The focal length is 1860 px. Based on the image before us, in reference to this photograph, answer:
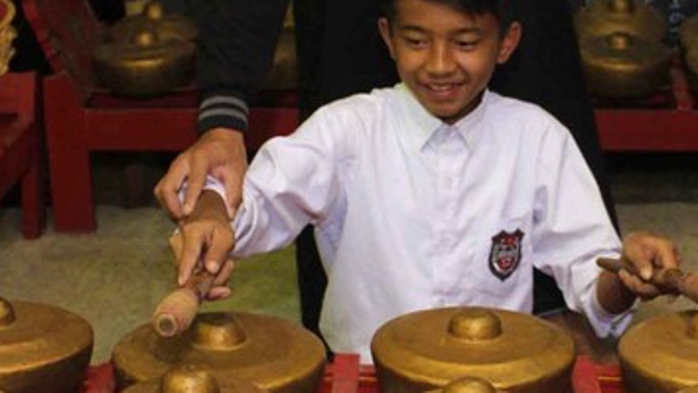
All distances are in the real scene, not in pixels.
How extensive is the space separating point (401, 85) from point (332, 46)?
324 mm

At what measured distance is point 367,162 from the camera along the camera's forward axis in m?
2.92

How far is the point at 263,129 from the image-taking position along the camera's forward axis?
4814 millimetres

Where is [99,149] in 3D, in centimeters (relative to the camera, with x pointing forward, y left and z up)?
(493, 66, 12)

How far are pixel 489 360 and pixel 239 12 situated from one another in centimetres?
87

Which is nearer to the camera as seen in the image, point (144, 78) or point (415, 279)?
point (415, 279)

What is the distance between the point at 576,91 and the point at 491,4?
2.38 ft

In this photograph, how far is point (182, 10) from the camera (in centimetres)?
577

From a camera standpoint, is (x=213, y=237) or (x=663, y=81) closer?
(x=213, y=237)

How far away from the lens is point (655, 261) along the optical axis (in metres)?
2.48

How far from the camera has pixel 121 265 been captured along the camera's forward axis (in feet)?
15.6

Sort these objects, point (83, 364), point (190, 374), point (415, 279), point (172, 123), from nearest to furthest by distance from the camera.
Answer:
point (190, 374) → point (83, 364) → point (415, 279) → point (172, 123)

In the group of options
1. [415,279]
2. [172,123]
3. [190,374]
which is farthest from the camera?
[172,123]

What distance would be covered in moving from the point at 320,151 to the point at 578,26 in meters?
2.48

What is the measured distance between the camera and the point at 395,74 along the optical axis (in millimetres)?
3231

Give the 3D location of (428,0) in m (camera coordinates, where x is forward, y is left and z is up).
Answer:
(2.68, -0.11, 0.28)

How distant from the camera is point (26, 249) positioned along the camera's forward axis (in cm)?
493

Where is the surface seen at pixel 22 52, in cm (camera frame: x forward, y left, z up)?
(555, 96, 42)

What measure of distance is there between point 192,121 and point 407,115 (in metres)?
1.98

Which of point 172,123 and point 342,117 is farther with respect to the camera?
point 172,123

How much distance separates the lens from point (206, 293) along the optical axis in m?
2.30

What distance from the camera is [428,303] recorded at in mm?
2947

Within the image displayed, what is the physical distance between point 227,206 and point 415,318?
32 centimetres
